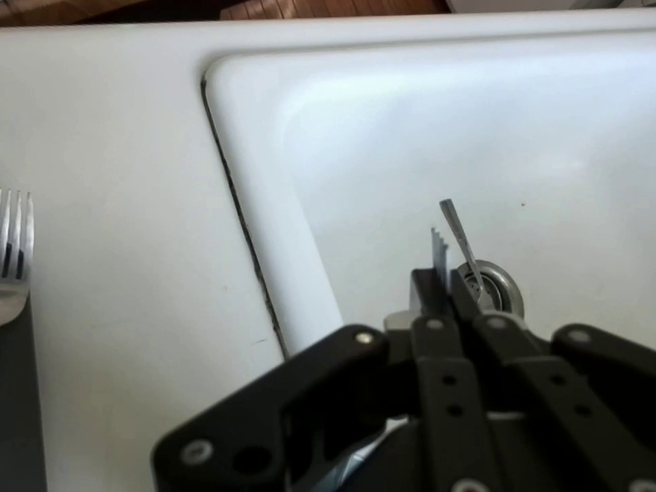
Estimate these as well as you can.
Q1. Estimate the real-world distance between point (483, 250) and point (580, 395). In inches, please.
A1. ~22.8 inches

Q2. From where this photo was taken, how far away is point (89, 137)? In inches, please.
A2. ~13.7 inches

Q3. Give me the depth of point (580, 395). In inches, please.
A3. ~3.6 inches

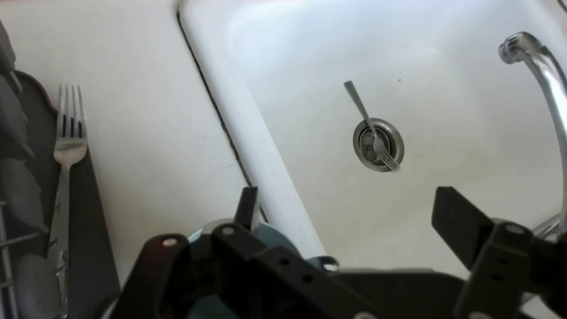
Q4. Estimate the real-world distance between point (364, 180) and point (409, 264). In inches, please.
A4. ~6.4 inches

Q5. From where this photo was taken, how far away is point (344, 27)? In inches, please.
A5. ~21.1 inches

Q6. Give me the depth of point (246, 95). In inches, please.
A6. ~14.8 inches

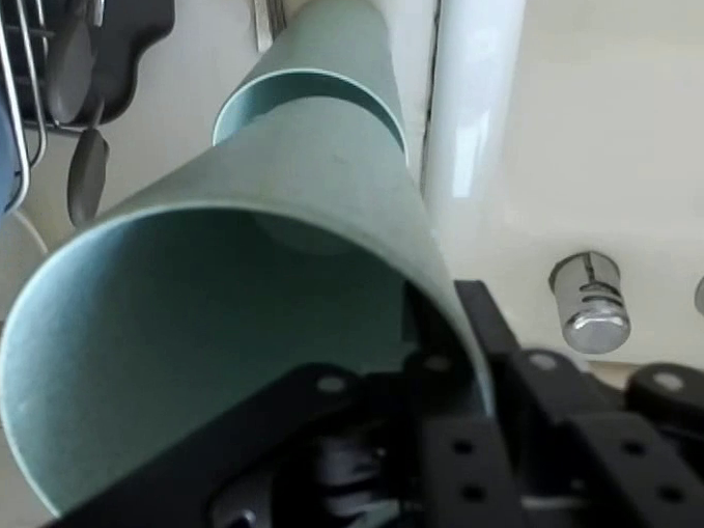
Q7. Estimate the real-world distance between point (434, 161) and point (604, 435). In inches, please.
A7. ~15.0 inches

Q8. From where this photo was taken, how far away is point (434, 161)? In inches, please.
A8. ~18.6 inches

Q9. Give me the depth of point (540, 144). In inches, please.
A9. ~24.2 inches

